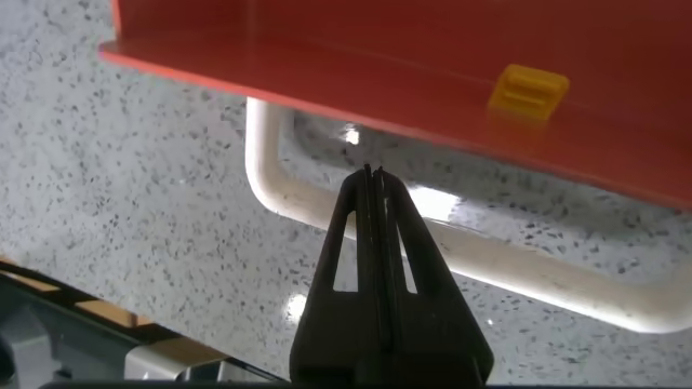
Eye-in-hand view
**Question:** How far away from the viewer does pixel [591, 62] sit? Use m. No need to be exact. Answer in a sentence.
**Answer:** Along the camera's viewing axis, pixel [591, 62] is 0.11m out.

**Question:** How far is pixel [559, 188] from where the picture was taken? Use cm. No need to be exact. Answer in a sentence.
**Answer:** The range from the camera to pixel [559, 188] is 13cm.

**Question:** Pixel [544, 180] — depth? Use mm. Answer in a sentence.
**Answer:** The camera is separated from pixel [544, 180] by 131mm.

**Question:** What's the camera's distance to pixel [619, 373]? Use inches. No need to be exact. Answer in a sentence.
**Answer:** In this image, the depth of pixel [619, 373] is roughly 6in.

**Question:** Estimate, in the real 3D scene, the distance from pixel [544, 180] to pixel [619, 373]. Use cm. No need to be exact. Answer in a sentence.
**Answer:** The real-world distance between pixel [544, 180] and pixel [619, 373] is approximately 11cm.

